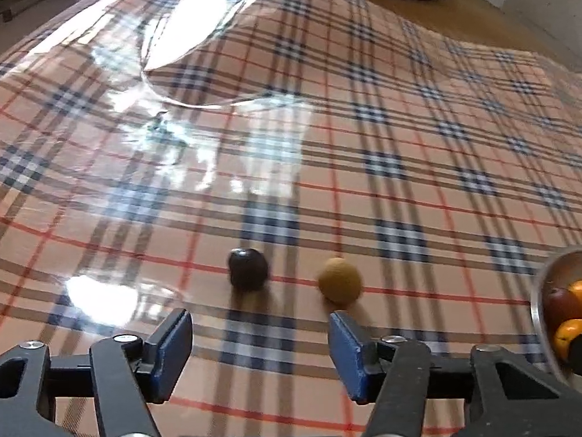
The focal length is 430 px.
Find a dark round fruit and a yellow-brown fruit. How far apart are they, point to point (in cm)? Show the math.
Dark round fruit: at (248, 269), depth ≈ 25.3 cm
Yellow-brown fruit: at (340, 280), depth ≈ 25.2 cm
Difference in the image plane ≈ 5.4 cm
Depth difference = 25.3 - 25.2 = 0.1 cm
Total distance = √(difference in the image plane² + depth difference²) = √(5.4² + 0.1²) = 5.4 cm
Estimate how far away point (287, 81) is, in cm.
48.1
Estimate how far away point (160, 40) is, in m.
0.482
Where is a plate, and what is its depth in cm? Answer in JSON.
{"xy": [572, 258], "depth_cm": 28.8}
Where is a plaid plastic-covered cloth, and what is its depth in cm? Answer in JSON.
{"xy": [281, 116], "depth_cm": 42.5}
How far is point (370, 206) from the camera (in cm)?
33.8
